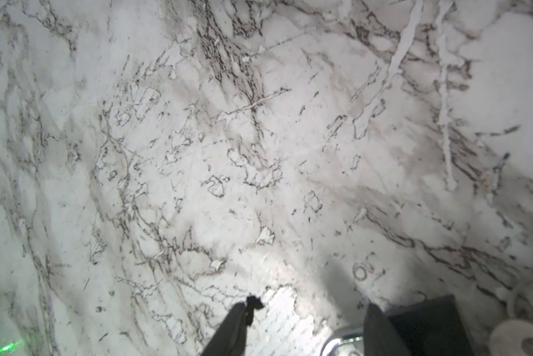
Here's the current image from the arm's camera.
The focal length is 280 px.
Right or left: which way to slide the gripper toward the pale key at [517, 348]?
right

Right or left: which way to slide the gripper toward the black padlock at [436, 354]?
right

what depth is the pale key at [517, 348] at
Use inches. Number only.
3.5

